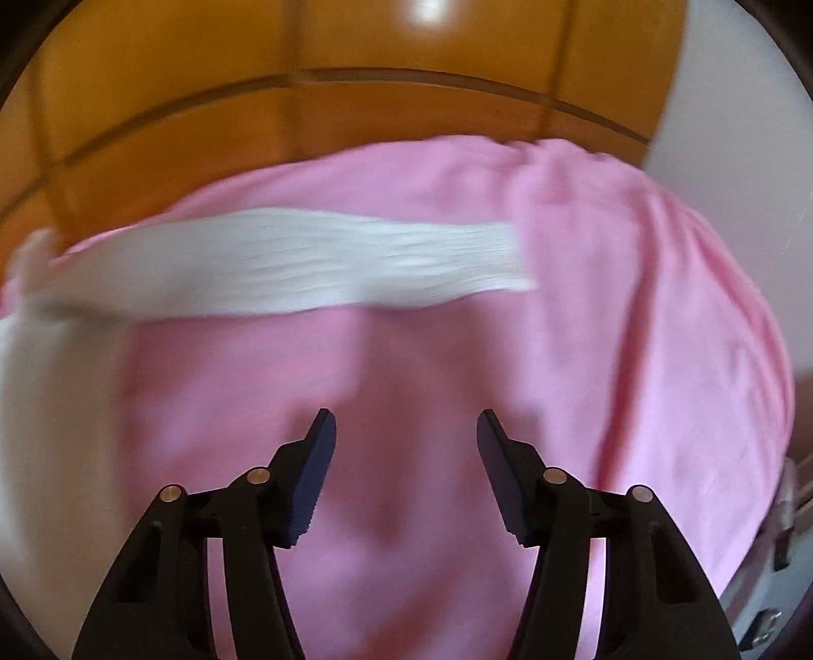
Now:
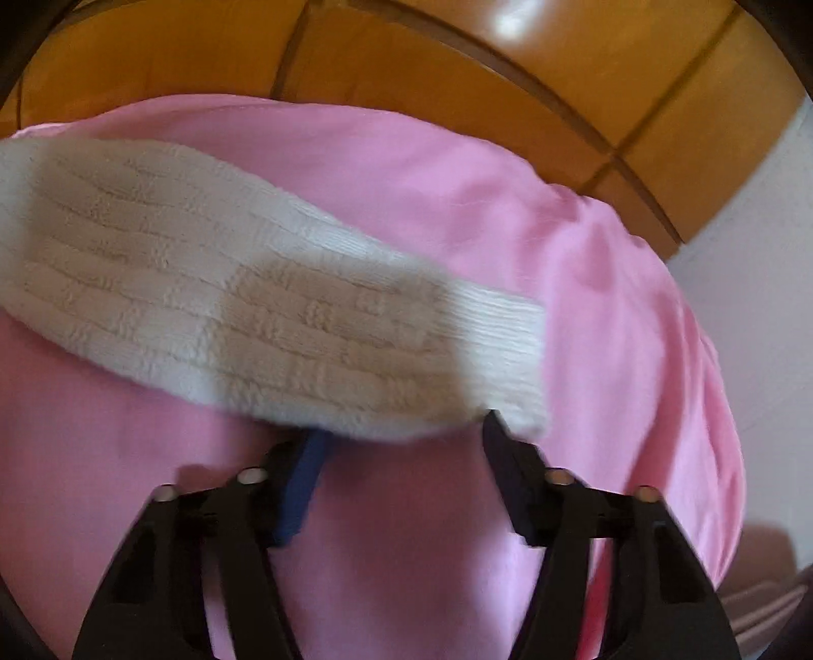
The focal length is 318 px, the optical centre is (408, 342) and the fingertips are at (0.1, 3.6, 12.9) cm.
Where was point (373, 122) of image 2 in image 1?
[364, 155]
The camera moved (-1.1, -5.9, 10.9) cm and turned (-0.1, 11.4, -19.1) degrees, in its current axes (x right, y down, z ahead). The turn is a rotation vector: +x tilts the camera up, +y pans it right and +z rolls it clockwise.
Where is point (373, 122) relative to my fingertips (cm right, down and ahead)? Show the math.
In image 1: (364, 155)
Lens distortion: too large to triangulate
Estimated depth ≈ 19.6 cm
Right of the camera ≈ -2.6 cm
Down from the camera ≈ -16.6 cm
Offset = (right, down, depth) − fingertips = (-2.6, -16.6, 19.6) − (0.1, 3.6, 12.9) = (-2.7, -20.2, 6.7) cm
Between the fingers? no
